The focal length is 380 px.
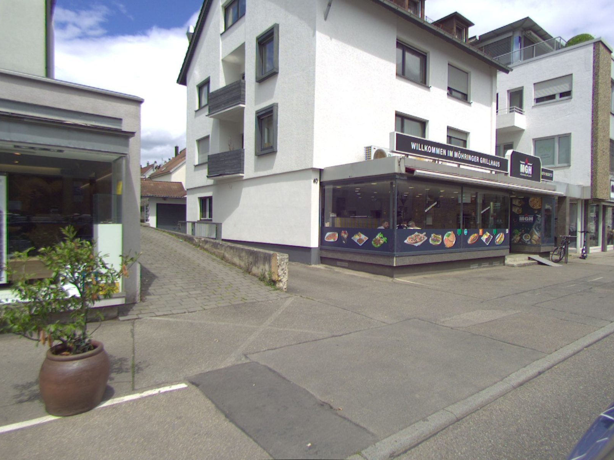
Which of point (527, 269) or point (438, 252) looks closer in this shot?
point (438, 252)

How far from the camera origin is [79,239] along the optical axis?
3.04 metres

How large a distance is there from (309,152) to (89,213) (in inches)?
624

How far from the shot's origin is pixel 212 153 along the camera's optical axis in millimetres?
16528

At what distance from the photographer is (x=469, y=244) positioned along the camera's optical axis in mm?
12028

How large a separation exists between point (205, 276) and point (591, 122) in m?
21.9

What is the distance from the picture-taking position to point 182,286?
6.91 metres

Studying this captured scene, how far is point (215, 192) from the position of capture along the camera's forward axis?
1755 centimetres

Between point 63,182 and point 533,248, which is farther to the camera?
point 533,248

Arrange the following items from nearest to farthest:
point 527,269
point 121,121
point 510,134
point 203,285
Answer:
point 121,121, point 203,285, point 527,269, point 510,134

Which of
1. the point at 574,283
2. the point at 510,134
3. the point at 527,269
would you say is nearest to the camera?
the point at 574,283

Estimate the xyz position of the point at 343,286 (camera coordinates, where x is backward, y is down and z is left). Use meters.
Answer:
(-8.49, 1.20, -0.81)

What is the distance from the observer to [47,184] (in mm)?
9893

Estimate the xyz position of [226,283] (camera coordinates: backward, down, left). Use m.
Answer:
(-7.38, 1.00, 1.55)

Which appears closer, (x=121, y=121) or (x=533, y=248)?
(x=121, y=121)

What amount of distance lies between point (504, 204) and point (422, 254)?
837cm

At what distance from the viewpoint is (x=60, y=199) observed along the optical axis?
1006 cm

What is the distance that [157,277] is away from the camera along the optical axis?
7.33 metres

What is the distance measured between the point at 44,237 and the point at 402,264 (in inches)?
337

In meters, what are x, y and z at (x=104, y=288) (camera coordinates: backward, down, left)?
(-5.12, 0.75, 2.72)

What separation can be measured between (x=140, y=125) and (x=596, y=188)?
22.5m

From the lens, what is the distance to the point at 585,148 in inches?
794

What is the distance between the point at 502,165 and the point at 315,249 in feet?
23.7
